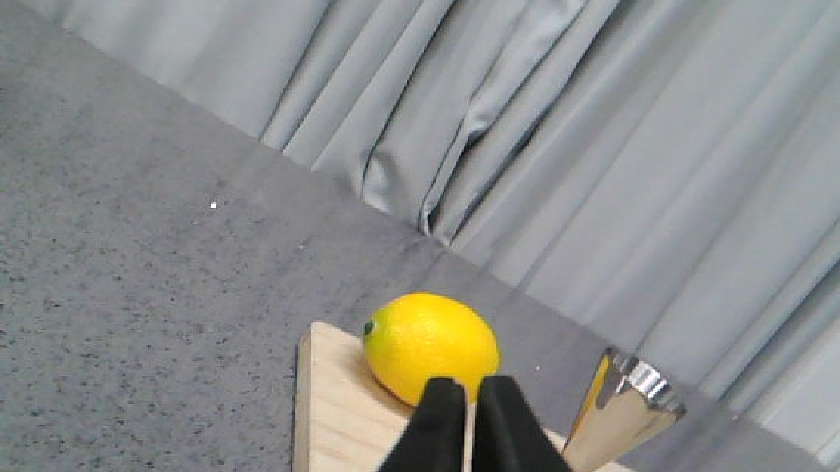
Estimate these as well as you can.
If the lemon were moved halfway toward the jigger, would it then be left of the jigger in the camera's view? Yes
If I tell you to grab whichever is farther left in the image, which do you take, the jigger or the lemon? The lemon
